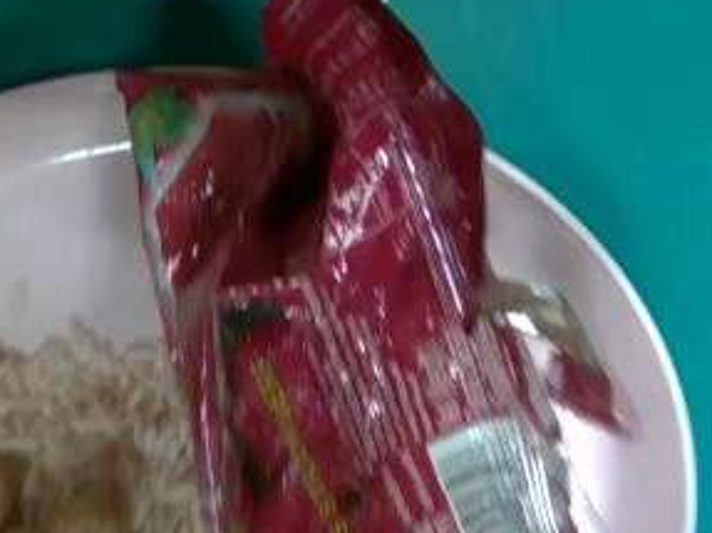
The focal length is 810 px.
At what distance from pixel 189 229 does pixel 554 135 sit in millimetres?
75

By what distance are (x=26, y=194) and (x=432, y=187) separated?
2.87 inches

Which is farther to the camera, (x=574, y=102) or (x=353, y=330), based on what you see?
(x=574, y=102)

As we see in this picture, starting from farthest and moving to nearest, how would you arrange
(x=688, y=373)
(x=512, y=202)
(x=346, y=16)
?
1. (x=688, y=373)
2. (x=512, y=202)
3. (x=346, y=16)

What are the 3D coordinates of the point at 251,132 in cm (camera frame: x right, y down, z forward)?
(-1.3, -1.7, 10.2)

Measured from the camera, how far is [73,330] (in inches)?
5.50

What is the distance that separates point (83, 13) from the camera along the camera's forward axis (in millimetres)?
128

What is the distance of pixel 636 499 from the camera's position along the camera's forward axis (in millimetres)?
161

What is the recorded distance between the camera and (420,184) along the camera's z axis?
0.097m

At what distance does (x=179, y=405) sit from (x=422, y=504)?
6.0 cm

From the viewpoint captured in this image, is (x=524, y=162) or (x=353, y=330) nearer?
(x=353, y=330)

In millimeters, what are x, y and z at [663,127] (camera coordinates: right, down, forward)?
(55, -25, 154)

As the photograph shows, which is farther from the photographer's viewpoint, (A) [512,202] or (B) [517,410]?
(A) [512,202]

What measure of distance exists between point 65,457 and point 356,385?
0.228 ft

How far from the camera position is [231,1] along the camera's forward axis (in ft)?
0.434

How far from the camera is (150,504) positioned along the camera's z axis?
14.2 centimetres

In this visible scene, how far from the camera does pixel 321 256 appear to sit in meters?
0.096

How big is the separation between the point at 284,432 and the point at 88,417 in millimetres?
57

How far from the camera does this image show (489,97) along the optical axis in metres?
0.146

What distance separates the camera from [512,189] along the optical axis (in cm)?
13.0

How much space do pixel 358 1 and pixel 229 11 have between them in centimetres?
4.7

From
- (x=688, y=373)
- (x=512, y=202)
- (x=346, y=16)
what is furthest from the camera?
(x=688, y=373)

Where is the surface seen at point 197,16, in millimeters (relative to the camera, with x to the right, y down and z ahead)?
(-26, -41, 132)
